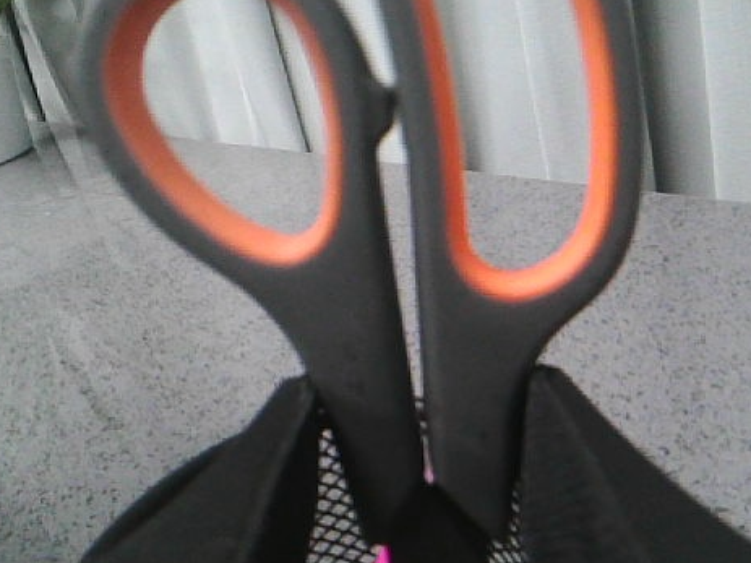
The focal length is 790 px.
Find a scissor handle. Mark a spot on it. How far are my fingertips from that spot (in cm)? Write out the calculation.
Where the fingertips would meet: at (430, 429), depth ≈ 11.7 cm
Scissor handle: at (490, 318), depth ≈ 10.2 cm
Forward = object depth - fingertip depth = 10.2 - 11.7 = -1.5 cm
Right of the fingertips ≈ 0.8 cm
Down from the fingertips ≈ -1.8 cm
Distance = √(forward² + right² + down²) = √((-1.5)² + 0.8² + (-1.8)²) = 2.5 cm
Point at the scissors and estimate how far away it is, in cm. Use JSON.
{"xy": [437, 510], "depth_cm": 11.2}
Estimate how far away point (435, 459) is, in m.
0.110
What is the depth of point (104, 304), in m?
0.487
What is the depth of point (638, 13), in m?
0.475
